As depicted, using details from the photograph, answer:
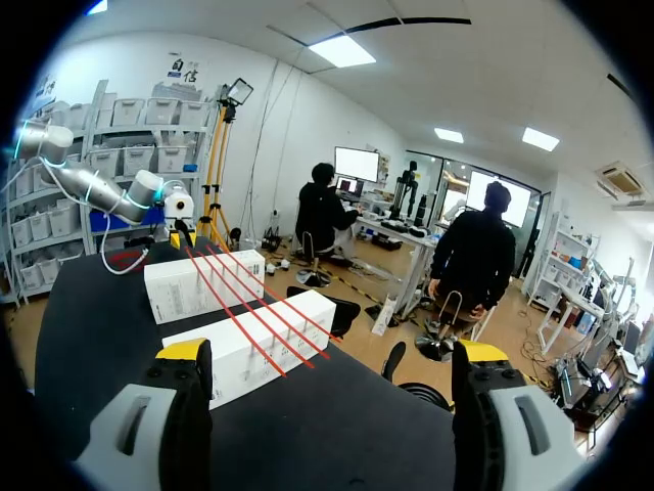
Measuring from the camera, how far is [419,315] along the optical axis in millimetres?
1992

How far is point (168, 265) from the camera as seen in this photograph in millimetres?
344

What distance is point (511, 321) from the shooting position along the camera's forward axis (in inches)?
78.89

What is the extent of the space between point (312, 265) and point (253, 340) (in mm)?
2366

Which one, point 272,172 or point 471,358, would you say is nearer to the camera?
point 471,358

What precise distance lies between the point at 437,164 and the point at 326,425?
20.012ft

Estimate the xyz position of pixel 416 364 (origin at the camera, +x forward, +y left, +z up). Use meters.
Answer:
(1.338, -0.617, -0.839)

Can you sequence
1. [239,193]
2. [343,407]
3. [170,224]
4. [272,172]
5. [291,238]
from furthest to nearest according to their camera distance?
[291,238] > [272,172] > [239,193] > [170,224] > [343,407]

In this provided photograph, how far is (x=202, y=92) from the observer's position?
1.543 m

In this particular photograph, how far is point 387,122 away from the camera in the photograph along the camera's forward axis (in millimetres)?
4200

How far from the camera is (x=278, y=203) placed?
3040 mm

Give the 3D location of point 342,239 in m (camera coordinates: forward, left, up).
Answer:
(2.113, -0.102, 0.102)

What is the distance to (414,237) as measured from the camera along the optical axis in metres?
1.683

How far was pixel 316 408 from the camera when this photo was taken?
26.5 cm

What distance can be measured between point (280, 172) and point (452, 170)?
443.3 cm

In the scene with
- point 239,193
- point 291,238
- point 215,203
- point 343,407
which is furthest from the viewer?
point 291,238

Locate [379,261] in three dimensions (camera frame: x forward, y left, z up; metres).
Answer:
(3.248, -0.722, -0.169)

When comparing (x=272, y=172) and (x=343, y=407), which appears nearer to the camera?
(x=343, y=407)

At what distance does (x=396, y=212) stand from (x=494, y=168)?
3.126m

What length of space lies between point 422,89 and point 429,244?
234.3cm

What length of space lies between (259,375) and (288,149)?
10.036ft

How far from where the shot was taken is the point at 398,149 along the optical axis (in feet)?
17.096

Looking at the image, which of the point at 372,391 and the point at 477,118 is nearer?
the point at 372,391
